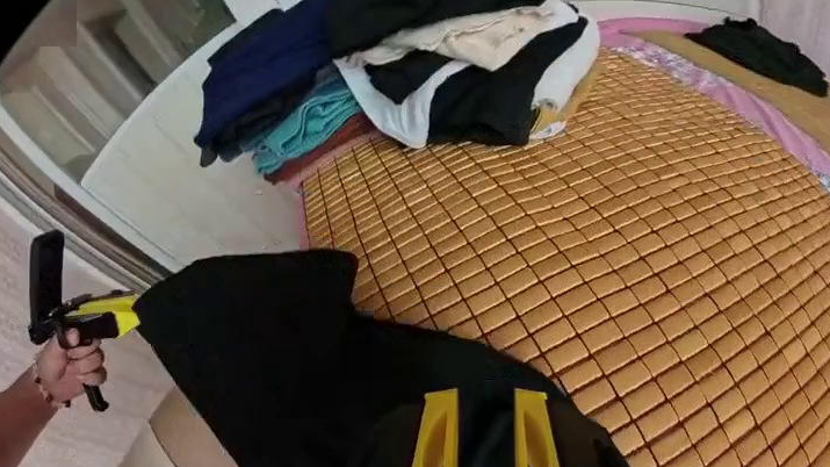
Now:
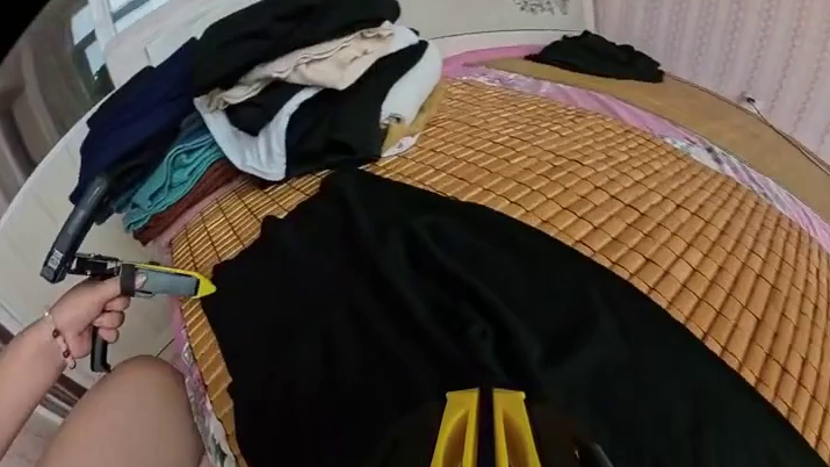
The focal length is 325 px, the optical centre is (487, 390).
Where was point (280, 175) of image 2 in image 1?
[421, 143]
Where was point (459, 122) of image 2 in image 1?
[611, 110]
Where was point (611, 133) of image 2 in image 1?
[767, 158]
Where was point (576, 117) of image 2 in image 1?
[735, 130]
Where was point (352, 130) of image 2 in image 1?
[500, 111]
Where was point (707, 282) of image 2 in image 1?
[814, 371]
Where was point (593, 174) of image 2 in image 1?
[741, 213]
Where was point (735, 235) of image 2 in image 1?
out of view
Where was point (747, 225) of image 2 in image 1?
out of view
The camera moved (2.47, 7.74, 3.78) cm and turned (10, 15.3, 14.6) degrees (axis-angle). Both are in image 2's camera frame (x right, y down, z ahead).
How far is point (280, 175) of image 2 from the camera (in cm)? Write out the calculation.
In image 1: (421, 143)
Lens distortion: too large to triangulate
Depth ≈ 39.0 cm
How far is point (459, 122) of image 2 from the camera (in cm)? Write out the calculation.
In image 1: (611, 110)
Lens distortion: too large to triangulate
Depth ≈ 51.0 cm
